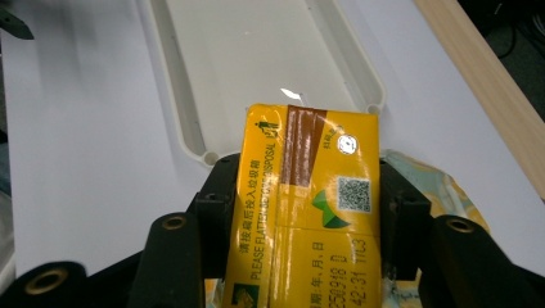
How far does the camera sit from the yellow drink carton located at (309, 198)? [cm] 8.0 cm.
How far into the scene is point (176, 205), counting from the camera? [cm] 26.6 cm.
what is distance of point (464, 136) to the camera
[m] 0.316 m.
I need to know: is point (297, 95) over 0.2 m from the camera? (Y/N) Y.
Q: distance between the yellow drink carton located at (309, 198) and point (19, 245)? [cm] 29.6 cm.
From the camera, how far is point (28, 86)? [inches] 11.8 in.
